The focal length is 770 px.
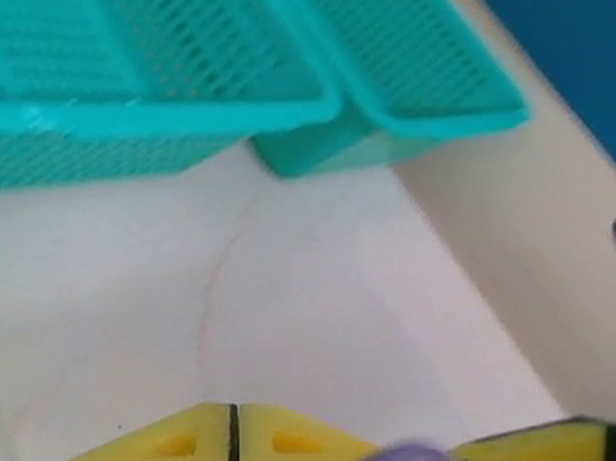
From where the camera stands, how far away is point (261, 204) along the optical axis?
20.05 inches

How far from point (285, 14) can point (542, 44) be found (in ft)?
0.950

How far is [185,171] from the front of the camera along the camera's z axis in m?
0.473

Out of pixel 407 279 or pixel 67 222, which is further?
pixel 407 279

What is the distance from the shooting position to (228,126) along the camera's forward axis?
34.2 cm

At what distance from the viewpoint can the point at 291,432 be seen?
85 millimetres

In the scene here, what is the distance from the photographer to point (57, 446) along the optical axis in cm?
32.0

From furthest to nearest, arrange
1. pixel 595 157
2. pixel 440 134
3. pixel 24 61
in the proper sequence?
pixel 595 157 → pixel 440 134 → pixel 24 61

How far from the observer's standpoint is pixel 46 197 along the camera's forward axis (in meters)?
0.388

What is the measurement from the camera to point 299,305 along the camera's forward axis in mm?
478

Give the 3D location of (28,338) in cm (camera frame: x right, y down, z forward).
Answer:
(-12.4, 4.8, 33.7)

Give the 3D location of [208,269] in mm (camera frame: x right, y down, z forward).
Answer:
(-57, 22, 441)

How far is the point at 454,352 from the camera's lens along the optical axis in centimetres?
56.6

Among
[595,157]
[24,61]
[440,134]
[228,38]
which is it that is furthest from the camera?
[595,157]

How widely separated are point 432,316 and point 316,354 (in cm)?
13.6

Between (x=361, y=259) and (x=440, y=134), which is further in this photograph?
(x=361, y=259)

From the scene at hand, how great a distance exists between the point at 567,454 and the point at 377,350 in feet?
0.910

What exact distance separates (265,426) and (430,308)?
499 mm

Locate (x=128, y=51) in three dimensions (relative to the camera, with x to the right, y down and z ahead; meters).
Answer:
(-0.117, -0.117, 0.488)

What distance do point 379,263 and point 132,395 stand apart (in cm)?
25.0

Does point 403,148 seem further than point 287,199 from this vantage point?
Yes

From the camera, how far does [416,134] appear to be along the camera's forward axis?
47.4 cm

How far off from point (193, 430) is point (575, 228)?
0.620 m
